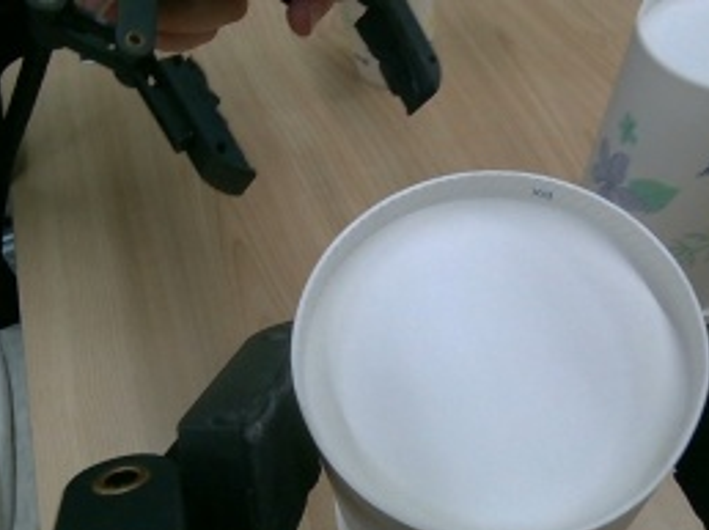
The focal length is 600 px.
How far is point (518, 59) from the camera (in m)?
0.421
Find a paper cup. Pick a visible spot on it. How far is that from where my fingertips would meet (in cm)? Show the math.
Where the fingertips would meet: pixel (488, 364), depth ≈ 11.2 cm
Paper cup: pixel (501, 344), depth ≈ 8.3 cm
Forward = object depth - fingertip depth = 8.3 - 11.2 = -2.9 cm
Right of the fingertips ≈ 0.0 cm
Down from the fingertips ≈ -0.4 cm
Total distance = √(forward² + right² + down²) = √((-2.9)² + 0.0² + (-0.4)²) = 2.9 cm
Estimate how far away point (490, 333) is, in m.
0.084
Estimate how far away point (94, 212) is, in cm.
37.1
